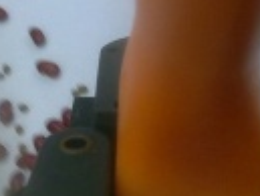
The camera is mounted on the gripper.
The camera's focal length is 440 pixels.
### distance from camera to point (218, 87)? [cm]
6.6 cm

### Please report the distance between the lens and point (81, 69). [cm]
25.9 cm

### From this vantage point, how far off is point (101, 39)? [cm]
26.7 cm

### Give an estimate of the distance between point (81, 69) and point (7, 105). [cm]
4.8 cm

### Please estimate how far point (101, 39) lies from point (230, 71). [cm]
20.7 cm

### How far away does point (113, 148) sit from the point where this was shot? [cm]
8.1 cm

